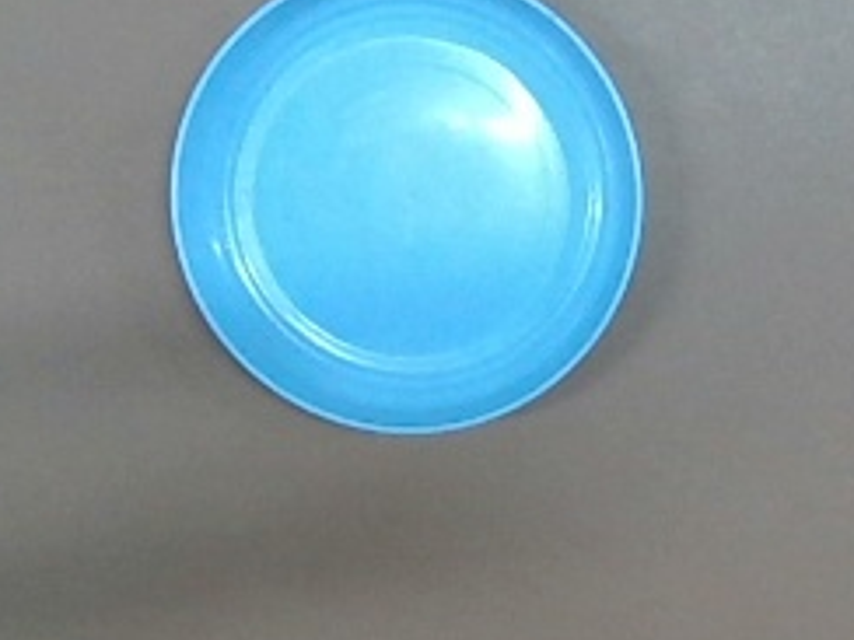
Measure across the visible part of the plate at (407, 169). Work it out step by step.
Actual span: about 19.9 cm
Edge pixels: (169, 197), (642, 197)
Span in pixels = 642 - 169 = 473 px
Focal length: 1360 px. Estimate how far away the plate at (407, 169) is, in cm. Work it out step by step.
Depth = focal length * actual span / span in pixels = 1360 * 19.9 / 473 = 57.2 cm
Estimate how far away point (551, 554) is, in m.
0.61
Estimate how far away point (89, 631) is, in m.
0.61
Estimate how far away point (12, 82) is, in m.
0.58
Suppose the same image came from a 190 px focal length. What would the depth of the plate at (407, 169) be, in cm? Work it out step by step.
Depth = focal length * actual span / span in pixels = 190 * 19.9 / 473 = 8.0 cm
